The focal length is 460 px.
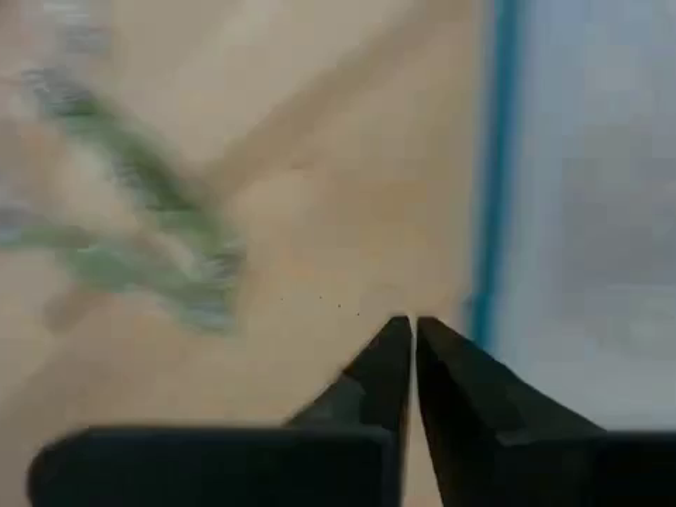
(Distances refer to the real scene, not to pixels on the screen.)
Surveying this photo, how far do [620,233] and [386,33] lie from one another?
114 millimetres

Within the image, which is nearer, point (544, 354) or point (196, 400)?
point (544, 354)

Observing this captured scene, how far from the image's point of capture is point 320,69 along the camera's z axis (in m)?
0.172

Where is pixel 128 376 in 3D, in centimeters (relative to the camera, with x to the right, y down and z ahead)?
(-10.1, 6.0, 22.5)

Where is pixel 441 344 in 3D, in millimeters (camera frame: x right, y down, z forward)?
(20, 17, 87)

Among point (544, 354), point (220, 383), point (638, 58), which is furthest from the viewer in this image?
point (220, 383)

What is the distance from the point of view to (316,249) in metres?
0.190

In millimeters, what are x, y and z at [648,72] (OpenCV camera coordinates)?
(107, -62, 150)

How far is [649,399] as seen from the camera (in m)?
0.176

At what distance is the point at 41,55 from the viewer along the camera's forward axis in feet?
0.632

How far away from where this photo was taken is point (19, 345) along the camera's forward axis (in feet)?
0.766

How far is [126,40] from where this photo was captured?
7.25 inches

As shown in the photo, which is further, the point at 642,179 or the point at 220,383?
the point at 220,383

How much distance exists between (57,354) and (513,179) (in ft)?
0.743

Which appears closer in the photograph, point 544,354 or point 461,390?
point 461,390

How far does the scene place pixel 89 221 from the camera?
0.208 meters

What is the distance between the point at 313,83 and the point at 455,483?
146mm

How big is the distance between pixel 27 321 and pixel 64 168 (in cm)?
8.1

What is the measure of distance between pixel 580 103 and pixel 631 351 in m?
0.098

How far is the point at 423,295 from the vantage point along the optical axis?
18.5 centimetres

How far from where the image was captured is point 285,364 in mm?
205

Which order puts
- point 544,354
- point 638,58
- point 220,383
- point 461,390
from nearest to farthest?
point 461,390 < point 638,58 < point 544,354 < point 220,383

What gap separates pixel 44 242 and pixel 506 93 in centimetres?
20.9
